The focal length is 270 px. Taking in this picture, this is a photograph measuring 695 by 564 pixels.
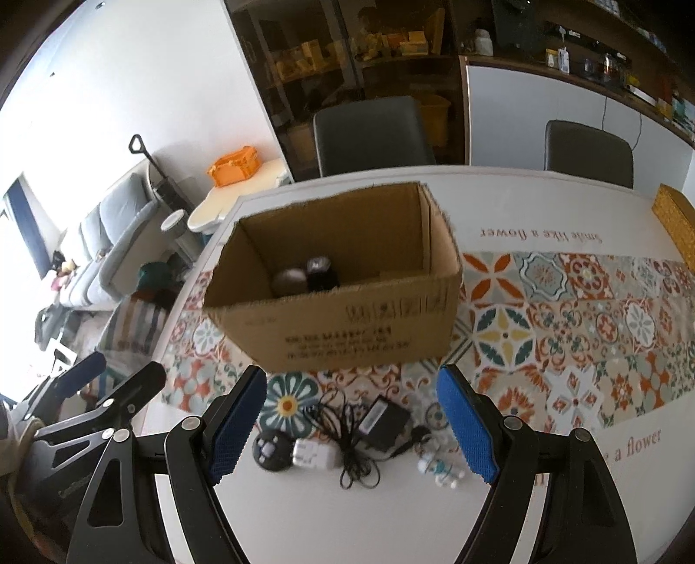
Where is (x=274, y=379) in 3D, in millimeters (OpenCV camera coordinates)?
(-104, 109, 339)

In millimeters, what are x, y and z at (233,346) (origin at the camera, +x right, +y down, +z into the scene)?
(-185, 75, 386)

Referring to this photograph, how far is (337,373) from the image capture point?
326 mm

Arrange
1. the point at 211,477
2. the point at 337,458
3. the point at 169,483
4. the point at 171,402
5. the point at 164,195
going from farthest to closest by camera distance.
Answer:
the point at 164,195 > the point at 171,402 > the point at 169,483 > the point at 337,458 > the point at 211,477

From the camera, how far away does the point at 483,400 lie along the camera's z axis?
0.082 m

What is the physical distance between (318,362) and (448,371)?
215mm

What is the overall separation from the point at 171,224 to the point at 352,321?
154.9 centimetres

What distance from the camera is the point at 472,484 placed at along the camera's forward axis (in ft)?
0.694

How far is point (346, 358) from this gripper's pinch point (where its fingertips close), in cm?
16.4

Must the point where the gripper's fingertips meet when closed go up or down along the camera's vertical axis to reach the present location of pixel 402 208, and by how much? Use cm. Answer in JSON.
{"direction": "up", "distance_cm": 14.3}

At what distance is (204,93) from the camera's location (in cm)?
108.4

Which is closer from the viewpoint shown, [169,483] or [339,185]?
[169,483]

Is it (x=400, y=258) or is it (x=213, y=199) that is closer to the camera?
(x=400, y=258)

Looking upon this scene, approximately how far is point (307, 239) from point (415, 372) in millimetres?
213

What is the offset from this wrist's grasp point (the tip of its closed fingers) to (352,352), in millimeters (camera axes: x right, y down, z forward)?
(0, 20, 150)

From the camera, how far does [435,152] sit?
1.101 m

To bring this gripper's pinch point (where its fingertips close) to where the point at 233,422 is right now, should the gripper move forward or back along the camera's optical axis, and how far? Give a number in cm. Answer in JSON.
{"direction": "back", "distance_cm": 5.2}

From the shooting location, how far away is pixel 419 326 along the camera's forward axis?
23.7 cm

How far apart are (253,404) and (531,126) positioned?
3.931ft

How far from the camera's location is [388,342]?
262mm

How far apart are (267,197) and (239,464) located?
2.021 ft

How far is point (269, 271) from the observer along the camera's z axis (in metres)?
0.376

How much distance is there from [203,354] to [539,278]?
54.9cm

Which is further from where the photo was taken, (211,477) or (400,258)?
(400,258)

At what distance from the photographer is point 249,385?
0.094 m

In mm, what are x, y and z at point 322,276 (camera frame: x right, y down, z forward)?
(-37, -29, 336)

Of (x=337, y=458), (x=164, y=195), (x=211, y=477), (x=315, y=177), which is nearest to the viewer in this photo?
(x=211, y=477)
